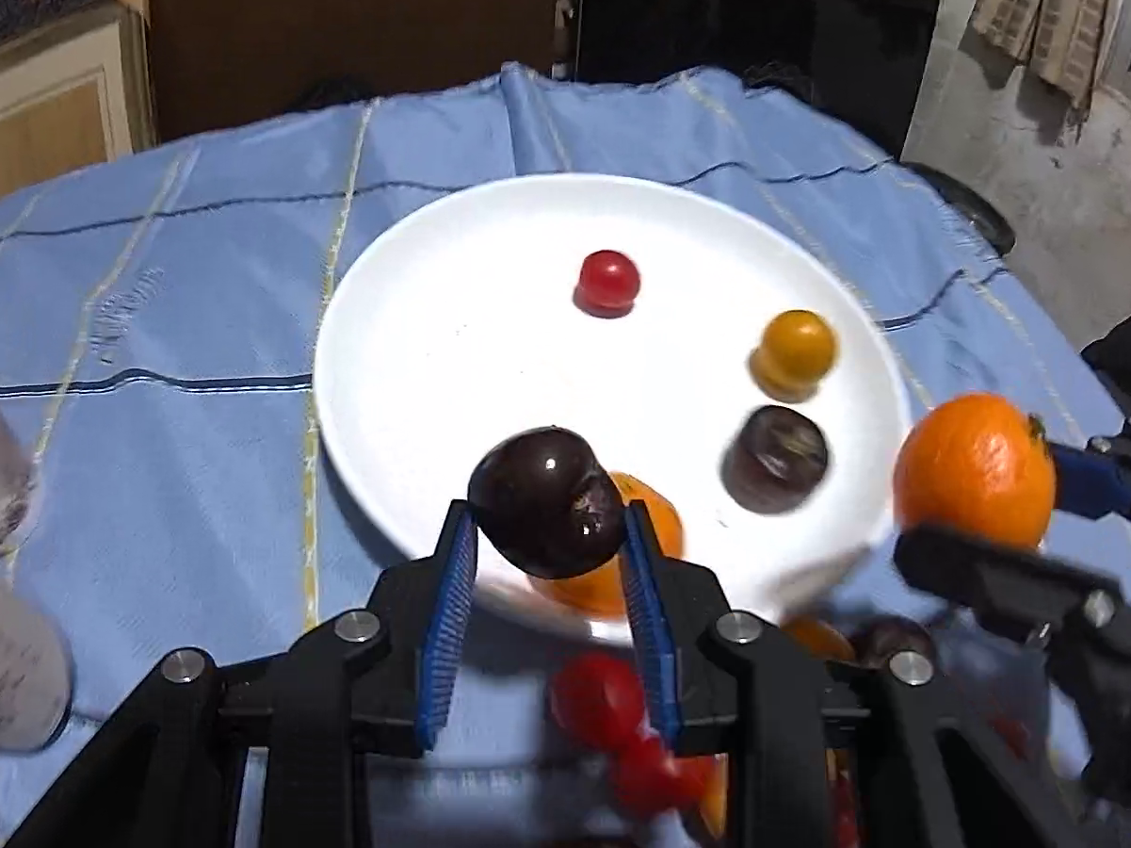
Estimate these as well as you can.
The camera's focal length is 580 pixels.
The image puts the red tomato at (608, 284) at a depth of 27.2 cm.
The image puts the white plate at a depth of 25.2 cm.
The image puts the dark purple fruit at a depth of 10.5 cm.
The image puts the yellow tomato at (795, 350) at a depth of 23.9 cm.
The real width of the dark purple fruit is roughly 2.6 cm.
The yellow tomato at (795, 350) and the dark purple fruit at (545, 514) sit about 17.8 cm from each other.
